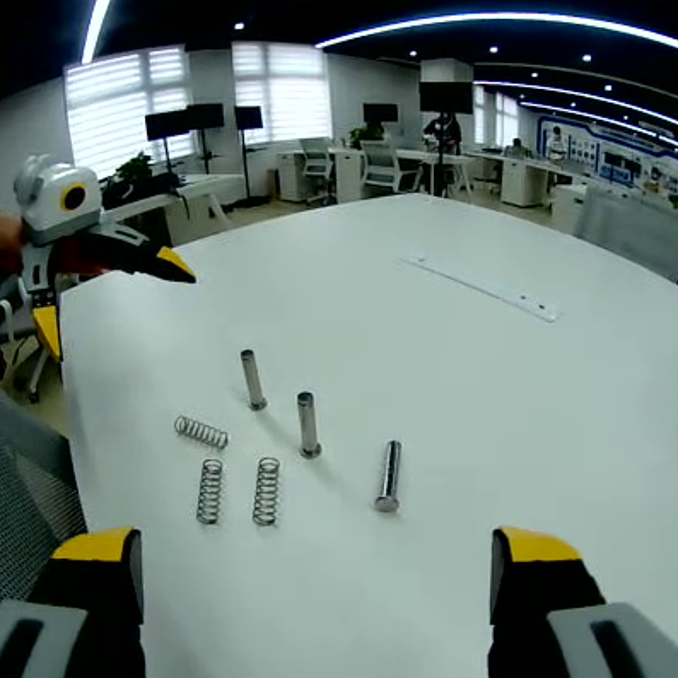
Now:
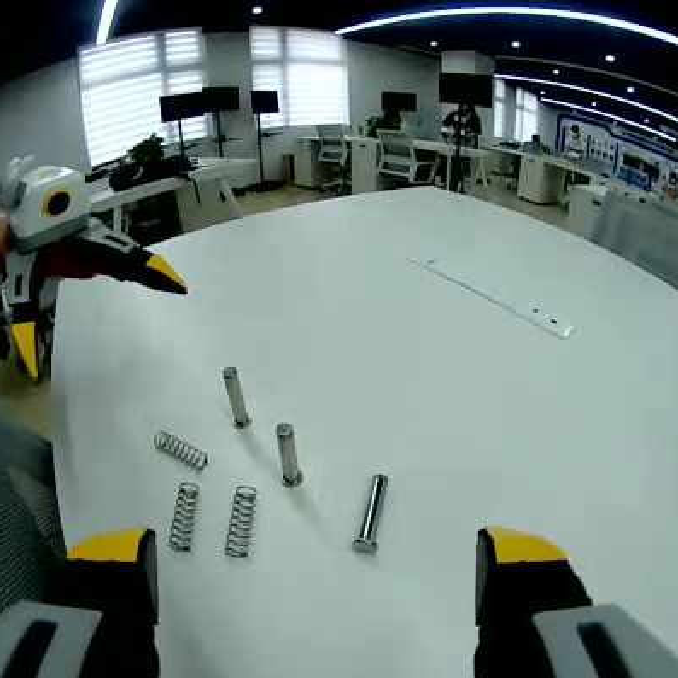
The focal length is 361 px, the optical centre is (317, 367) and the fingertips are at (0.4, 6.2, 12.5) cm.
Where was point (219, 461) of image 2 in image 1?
[239, 439]
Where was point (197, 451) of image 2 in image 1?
[217, 431]
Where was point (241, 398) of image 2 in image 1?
[257, 380]
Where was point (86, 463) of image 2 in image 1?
[103, 452]
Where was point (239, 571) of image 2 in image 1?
[267, 538]
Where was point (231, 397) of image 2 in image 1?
[248, 377]
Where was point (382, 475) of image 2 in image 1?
[395, 441]
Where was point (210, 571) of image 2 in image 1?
[238, 540]
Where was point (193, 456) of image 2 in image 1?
[214, 436]
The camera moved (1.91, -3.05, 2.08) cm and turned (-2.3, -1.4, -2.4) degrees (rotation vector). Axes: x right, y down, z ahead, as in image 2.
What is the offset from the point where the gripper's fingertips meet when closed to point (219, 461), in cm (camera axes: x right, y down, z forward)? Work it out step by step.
Match in image 1: (239, 439)
Lens distortion: too large to triangulate
Estimated depth ~ 28.2 cm
Right of the camera ~ -8.1 cm
Down from the camera ~ 7.8 cm
Offset = (right, down, depth) - fingertips = (-8.1, 7.8, 28.2) - (0.4, 6.2, 12.5) = (-8.5, 1.6, 15.7) cm
Between the fingers? no
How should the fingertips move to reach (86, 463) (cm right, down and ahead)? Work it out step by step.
Match in image 1: (103, 452)
Lens distortion: too large to triangulate
Estimated depth ~ 27.7 cm
Right of the camera ~ -21.5 cm
Down from the camera ~ 9.0 cm
Offset = (right, down, depth) - fingertips = (-21.5, 9.0, 27.7) - (0.4, 6.2, 12.5) = (-21.9, 2.8, 15.2) cm
Between the fingers? no
